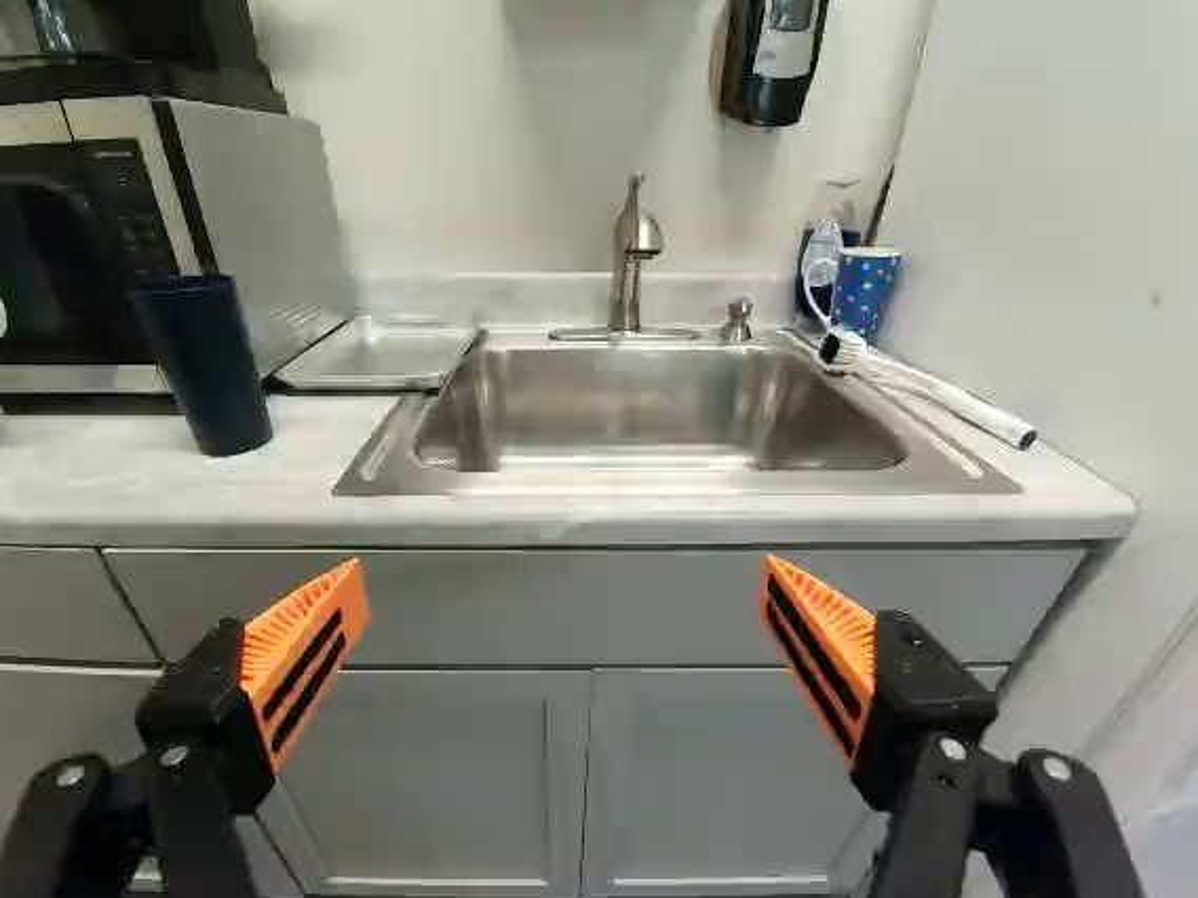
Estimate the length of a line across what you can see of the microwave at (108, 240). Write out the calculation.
True size ≈ 28.6 cm
Opposite edges: (102, 100), (115, 391)
Size in the image = √((115 - 102)² + (391 - 100)²) = 291 px
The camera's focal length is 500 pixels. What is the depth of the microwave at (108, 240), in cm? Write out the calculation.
Depth = focal length · true size / size in the image = 500 · 28.6 / 291 = 49.1 cm
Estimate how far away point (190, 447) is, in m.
0.505
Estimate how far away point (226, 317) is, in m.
0.442
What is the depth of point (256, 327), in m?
0.576
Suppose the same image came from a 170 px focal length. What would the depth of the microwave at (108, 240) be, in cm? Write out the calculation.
Depth = focal length · true size / size in the image = 170 · 28.6 / 291 = 16.7 cm
